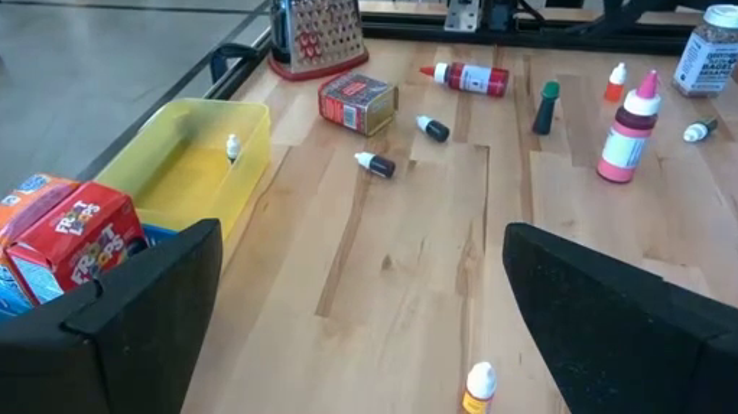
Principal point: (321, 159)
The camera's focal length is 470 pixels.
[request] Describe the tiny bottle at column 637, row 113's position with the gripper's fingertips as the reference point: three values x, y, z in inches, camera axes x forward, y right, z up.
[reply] (10.9, 10.0, 2.3)
